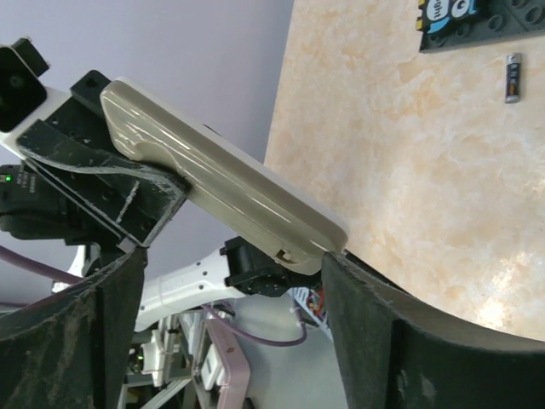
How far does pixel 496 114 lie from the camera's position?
358mm

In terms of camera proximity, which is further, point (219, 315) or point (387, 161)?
point (219, 315)

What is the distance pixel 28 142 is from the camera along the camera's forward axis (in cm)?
20.3

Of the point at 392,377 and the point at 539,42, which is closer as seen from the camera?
the point at 392,377

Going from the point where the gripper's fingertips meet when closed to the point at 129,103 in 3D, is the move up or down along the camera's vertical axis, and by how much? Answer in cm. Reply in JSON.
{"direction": "up", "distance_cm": 6.6}

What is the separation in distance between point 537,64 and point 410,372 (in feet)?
1.164

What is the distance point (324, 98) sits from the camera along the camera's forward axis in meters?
0.594

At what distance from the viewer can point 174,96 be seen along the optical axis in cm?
70.0

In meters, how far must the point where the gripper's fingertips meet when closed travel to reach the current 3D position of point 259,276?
0.339

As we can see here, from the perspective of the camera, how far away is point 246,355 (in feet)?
2.587

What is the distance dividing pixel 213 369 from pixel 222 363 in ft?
0.330

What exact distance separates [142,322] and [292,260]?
0.441 m

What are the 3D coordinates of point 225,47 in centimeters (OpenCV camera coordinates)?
(-9.4, -30.6, 71.3)

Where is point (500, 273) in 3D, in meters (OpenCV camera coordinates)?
(0.204, 0.063, 0.347)

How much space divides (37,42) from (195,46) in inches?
10.54

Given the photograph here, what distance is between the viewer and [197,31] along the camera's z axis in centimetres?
68.1

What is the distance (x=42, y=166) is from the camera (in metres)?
0.211

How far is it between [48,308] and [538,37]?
408 millimetres

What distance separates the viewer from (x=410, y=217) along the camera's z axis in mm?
438

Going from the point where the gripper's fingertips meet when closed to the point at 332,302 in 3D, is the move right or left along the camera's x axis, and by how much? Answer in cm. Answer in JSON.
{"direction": "right", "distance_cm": 3.8}

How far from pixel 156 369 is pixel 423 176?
1.223 metres

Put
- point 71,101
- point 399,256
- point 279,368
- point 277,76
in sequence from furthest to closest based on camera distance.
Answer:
point 277,76
point 279,368
point 399,256
point 71,101

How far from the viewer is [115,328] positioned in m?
0.108

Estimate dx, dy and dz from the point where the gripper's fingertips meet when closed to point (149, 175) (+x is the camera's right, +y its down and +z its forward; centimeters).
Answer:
(-4.1, -3.5, 2.1)

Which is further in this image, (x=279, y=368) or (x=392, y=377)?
(x=279, y=368)

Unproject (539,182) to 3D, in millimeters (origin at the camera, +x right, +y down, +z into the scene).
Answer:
(222, -18, 324)

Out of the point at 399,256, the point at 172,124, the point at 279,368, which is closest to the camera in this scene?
the point at 172,124
